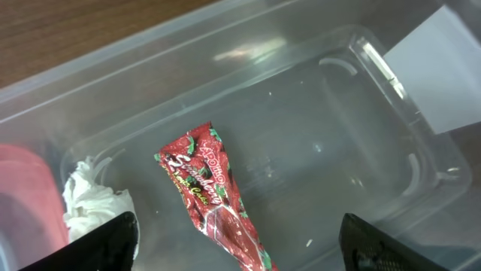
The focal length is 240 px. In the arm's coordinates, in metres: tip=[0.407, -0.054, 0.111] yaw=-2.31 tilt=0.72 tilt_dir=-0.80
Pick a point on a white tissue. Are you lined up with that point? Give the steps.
White tissue: pixel (90, 203)
Spot straight below the gripper: (231, 215)
Offset right in the image ≈ -0.104 m
Offset up in the image ≈ 0.008 m
Image right, in the arm's axes = (cos(yaw), sin(yaw)) = (cos(-2.31), sin(-2.31)) = (-0.674, -0.739)
Image up, in the arm's axes = (-sin(yaw), cos(yaw)) = (0.739, -0.674)
Move = offset right * image right + offset up * image up = -0.104 * (-0.674, -0.739) + 0.008 * (0.739, -0.674) = (0.076, 0.071) m
New position = tip + move = (0.407, -0.054) + (0.076, 0.071) = (0.483, 0.017) m
Length of the move = sqrt(0.076^2 + 0.071^2) = 0.104 m
Lined up (within 0.02 m)? 0.104 >= 0.02, so no
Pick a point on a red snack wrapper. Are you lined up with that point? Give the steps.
Red snack wrapper: pixel (214, 199)
Spot straight below the gripper: (231, 215)
Offset right in the image ≈ -0.014 m
Offset up in the image ≈ 0.011 m
Image right, in the arm's axes = (cos(yaw), sin(yaw)) = (cos(-2.31), sin(-2.31)) = (-0.674, -0.739)
Image up, in the arm's axes = (-sin(yaw), cos(yaw)) = (0.739, -0.674)
Move = offset right * image right + offset up * image up = -0.014 * (-0.674, -0.739) + 0.011 * (0.739, -0.674) = (0.018, 0.003) m
New position = tip + move = (0.407, -0.054) + (0.018, 0.003) = (0.425, -0.051) m
Length of the move = sqrt(0.018^2 + 0.003^2) = 0.018 m
Lined up (within 0.02 m)? 0.018 < 0.02, so yes
